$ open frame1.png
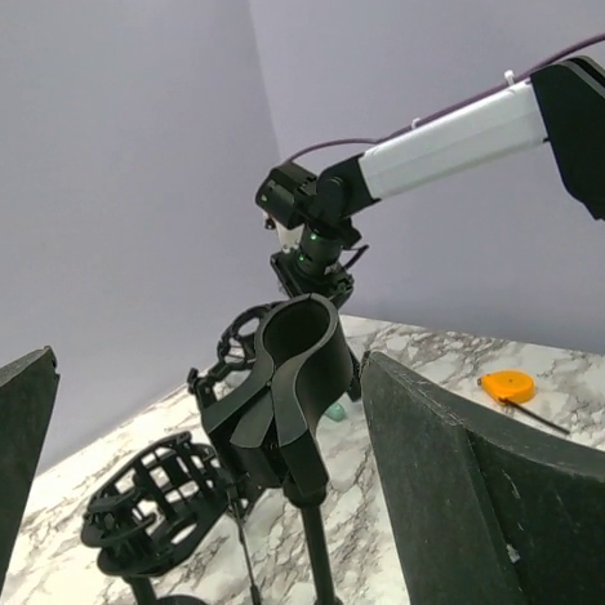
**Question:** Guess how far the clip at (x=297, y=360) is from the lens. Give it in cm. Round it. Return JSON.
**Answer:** {"result_cm": 24}

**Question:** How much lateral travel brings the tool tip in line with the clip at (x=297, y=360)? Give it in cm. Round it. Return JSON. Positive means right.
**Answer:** {"right_cm": 4}

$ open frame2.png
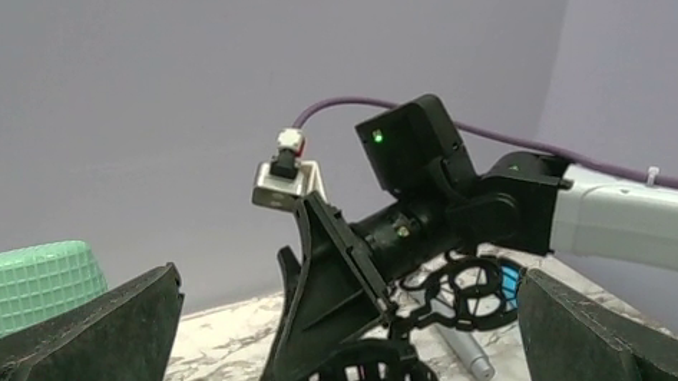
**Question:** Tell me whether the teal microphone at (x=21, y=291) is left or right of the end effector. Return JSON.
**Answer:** {"result": "left"}

